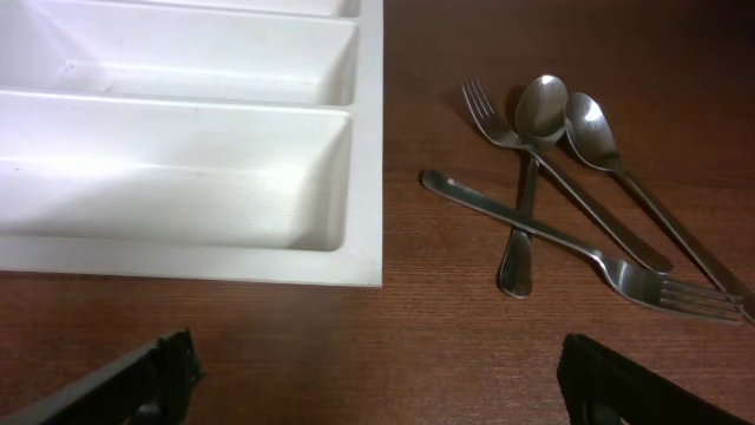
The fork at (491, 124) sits 25 centimetres from the gripper's fingertips.
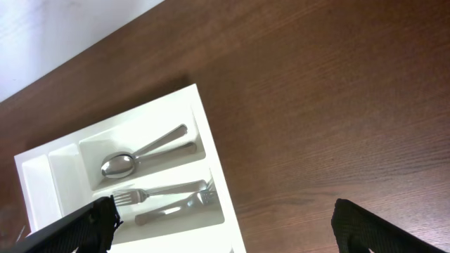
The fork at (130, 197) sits 40 centimetres from the gripper's fingertips.
